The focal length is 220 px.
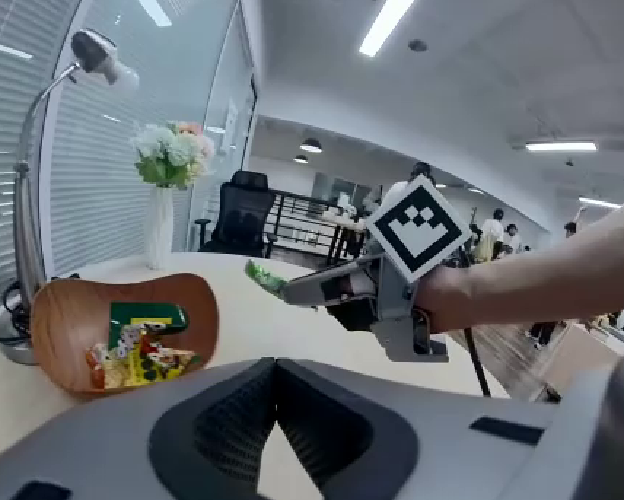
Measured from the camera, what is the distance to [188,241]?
57.11 inches

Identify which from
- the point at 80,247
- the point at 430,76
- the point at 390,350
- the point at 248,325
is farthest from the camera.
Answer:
the point at 430,76

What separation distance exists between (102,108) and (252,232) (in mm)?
1511

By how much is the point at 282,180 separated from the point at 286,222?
0.94 m

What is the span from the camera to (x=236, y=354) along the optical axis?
304 mm

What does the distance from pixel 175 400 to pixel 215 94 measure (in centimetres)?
177.9

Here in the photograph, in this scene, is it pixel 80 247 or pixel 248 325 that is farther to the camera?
pixel 80 247

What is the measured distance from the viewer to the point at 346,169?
4.12 m

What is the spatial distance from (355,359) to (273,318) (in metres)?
0.18

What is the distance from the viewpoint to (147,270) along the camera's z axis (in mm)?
450

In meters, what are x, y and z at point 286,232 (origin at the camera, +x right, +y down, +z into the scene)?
(-0.437, -0.306, 3.795)

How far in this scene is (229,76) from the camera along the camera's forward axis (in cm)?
143.1

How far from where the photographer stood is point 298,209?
3.71 meters

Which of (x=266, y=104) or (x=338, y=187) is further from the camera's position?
(x=338, y=187)

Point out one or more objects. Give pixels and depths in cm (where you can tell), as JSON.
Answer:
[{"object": "brown wooden bowl", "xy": [70, 325]}, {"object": "silver desk lamp", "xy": [26, 225]}, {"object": "green candy packet", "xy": [264, 273]}, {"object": "yellow snack packet", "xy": [146, 336], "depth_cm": 18.5}]

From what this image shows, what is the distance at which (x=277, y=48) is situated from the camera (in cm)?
265.4

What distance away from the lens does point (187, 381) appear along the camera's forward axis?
0.07 m

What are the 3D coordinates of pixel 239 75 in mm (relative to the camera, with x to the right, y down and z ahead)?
(-618, -1673, 1692)
